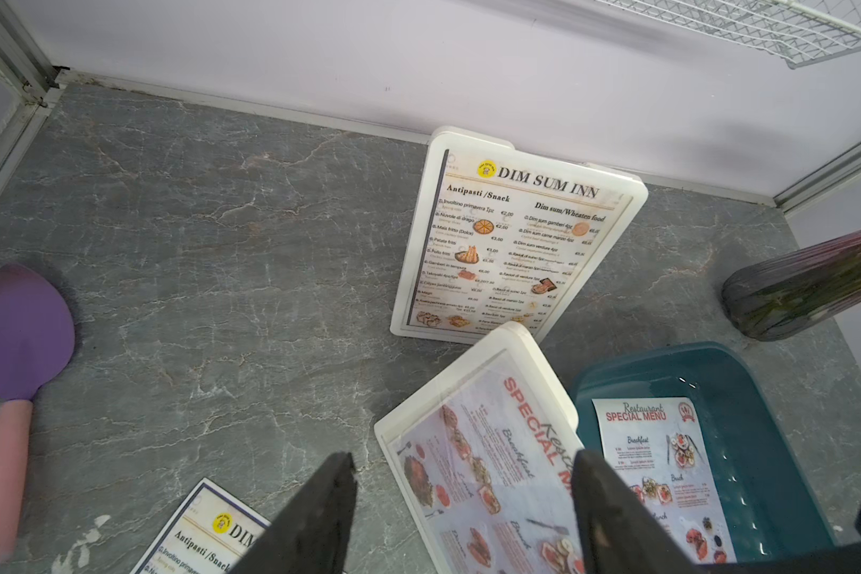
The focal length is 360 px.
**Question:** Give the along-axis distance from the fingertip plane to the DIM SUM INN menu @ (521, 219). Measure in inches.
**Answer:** Still 8.2 in.

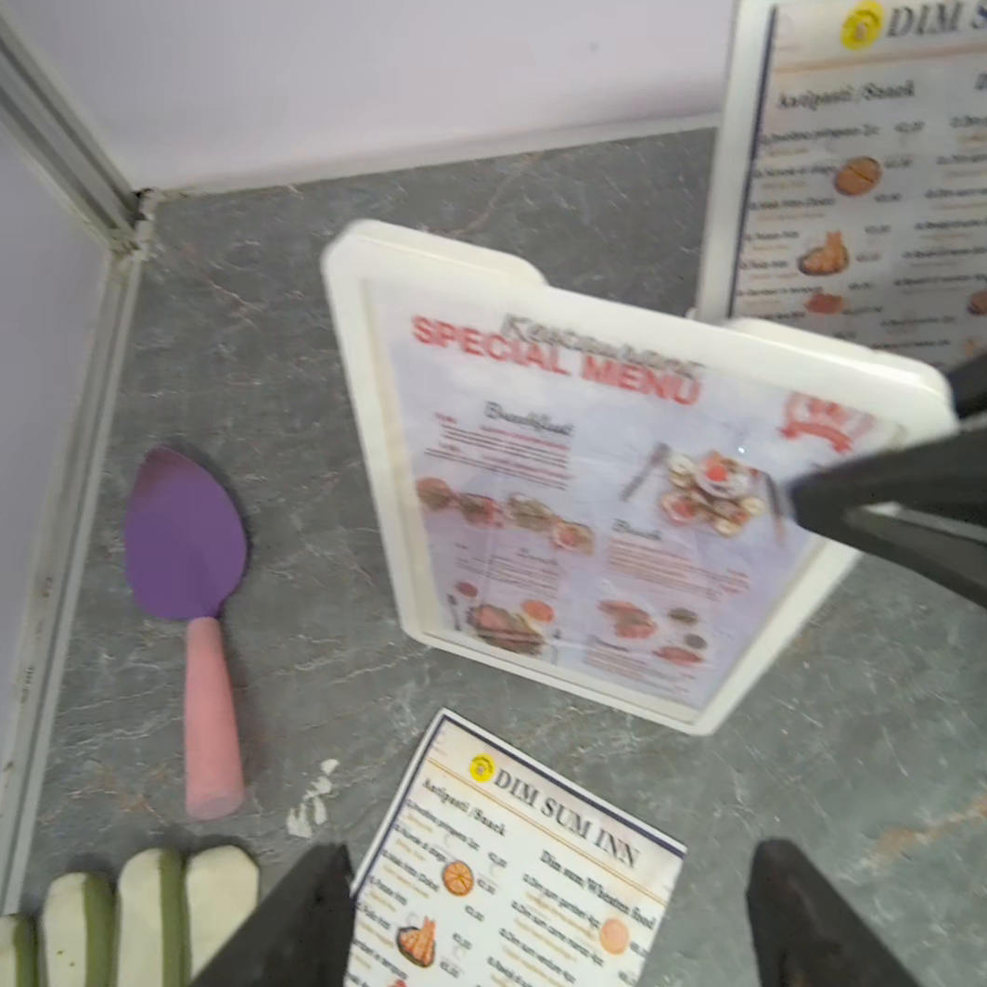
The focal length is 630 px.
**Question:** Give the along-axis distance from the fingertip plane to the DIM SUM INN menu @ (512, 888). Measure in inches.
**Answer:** Still 5.4 in.

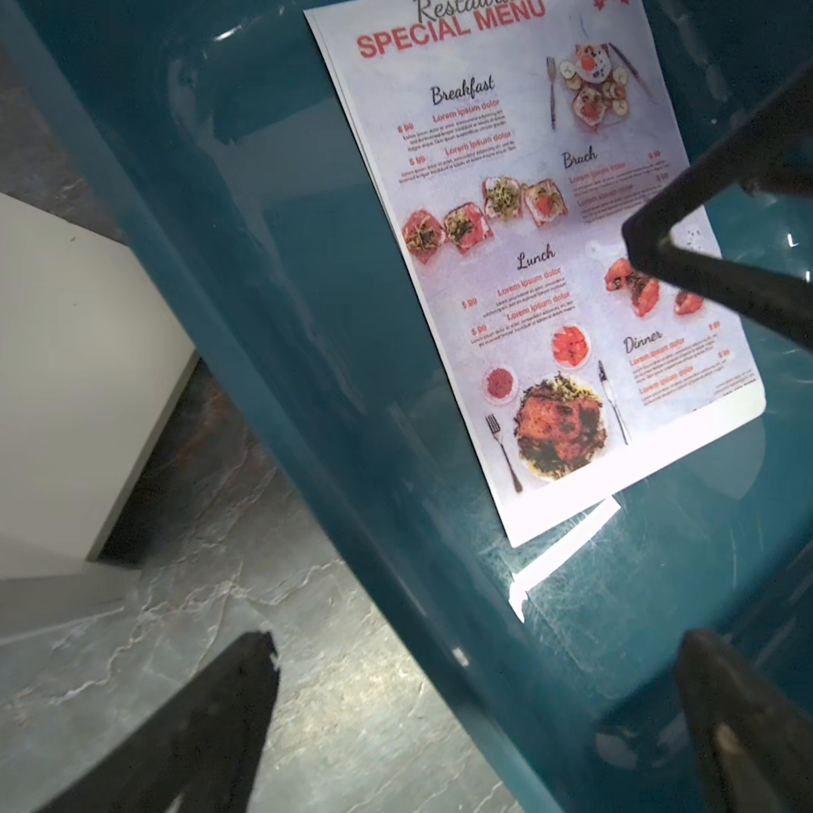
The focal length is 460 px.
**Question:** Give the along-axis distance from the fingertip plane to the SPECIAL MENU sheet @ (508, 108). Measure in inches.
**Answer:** Still 6.3 in.

